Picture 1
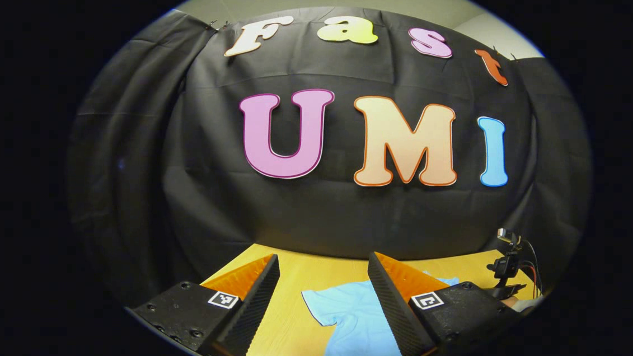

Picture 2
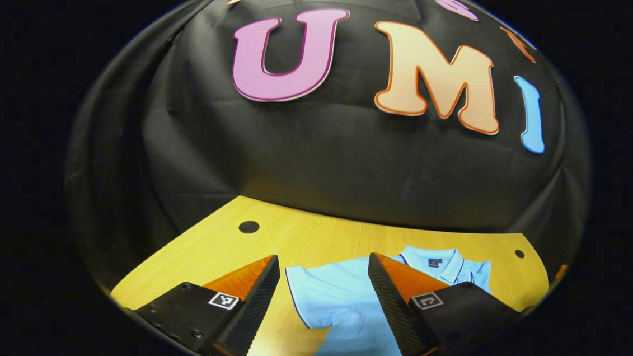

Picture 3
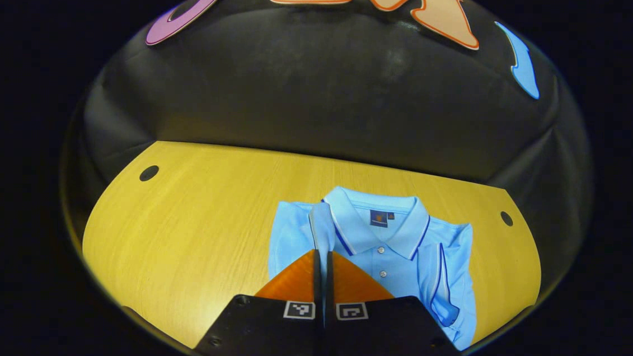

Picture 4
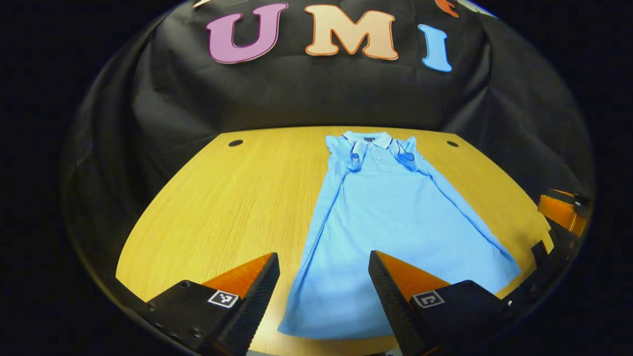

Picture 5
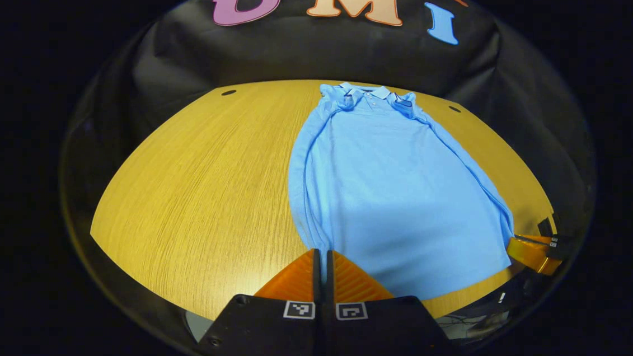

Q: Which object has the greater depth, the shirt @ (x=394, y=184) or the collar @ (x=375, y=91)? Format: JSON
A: {"estimate": "collar"}
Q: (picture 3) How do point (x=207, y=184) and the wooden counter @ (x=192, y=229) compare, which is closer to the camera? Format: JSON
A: {"estimate": "wooden counter @ (x=192, y=229)"}
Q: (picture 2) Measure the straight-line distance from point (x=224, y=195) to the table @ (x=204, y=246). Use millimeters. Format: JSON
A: {"estimate_mm": 239}
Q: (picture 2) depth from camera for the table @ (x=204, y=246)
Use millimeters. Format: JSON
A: {"estimate_mm": 314}
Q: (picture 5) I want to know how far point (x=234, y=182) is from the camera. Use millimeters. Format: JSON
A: {"estimate_mm": 214}
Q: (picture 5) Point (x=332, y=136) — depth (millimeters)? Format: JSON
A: {"estimate_mm": 281}
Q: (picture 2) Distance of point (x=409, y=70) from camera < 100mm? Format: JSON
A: {"estimate": false}
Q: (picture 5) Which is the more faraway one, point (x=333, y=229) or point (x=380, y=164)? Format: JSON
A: {"estimate": "point (x=380, y=164)"}
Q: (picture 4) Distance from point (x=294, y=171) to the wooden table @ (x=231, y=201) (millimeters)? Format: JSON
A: {"estimate_mm": 164}
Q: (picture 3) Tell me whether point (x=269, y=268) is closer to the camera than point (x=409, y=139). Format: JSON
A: {"estimate": true}
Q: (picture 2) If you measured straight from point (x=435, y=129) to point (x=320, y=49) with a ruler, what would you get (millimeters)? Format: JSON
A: {"estimate_mm": 305}
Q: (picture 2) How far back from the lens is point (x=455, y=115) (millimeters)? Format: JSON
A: {"estimate_mm": 270}
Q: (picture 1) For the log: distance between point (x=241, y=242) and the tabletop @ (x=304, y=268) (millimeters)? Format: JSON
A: {"estimate_mm": 293}
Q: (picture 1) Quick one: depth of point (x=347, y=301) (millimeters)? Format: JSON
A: {"estimate_mm": 333}
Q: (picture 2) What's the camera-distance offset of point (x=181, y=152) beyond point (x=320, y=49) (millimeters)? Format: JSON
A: {"estimate_mm": 187}
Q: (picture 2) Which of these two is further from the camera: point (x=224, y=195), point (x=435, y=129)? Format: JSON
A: {"estimate": "point (x=224, y=195)"}
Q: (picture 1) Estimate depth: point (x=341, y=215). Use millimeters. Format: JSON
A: {"estimate_mm": 525}
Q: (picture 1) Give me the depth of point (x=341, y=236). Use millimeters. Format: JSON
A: {"estimate_mm": 542}
